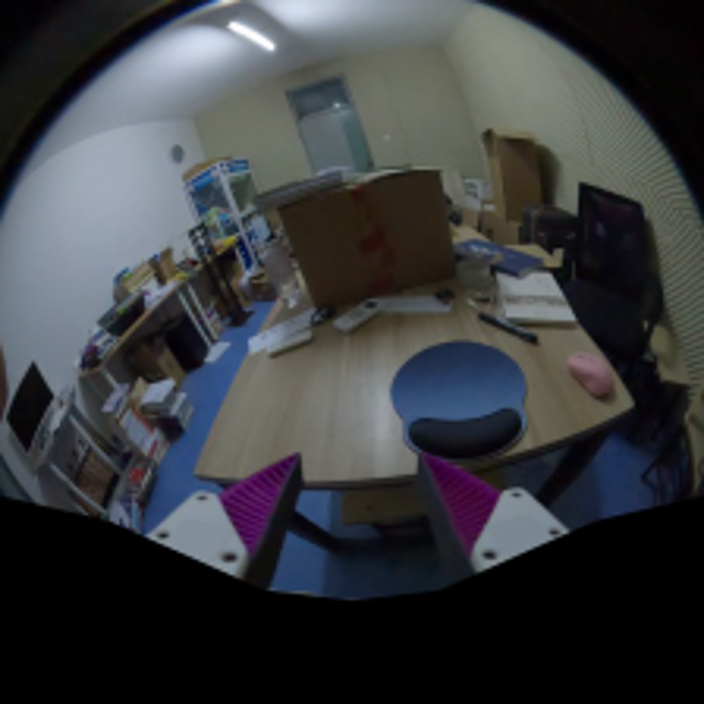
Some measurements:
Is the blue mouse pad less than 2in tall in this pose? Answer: yes
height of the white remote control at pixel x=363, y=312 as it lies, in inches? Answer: 0.7
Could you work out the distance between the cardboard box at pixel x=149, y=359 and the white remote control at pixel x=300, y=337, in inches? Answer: 72.2
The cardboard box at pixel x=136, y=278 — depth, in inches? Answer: 68.3
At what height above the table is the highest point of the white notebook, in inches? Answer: 0.7
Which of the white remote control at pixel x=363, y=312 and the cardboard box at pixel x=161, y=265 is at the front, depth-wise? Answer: white remote control
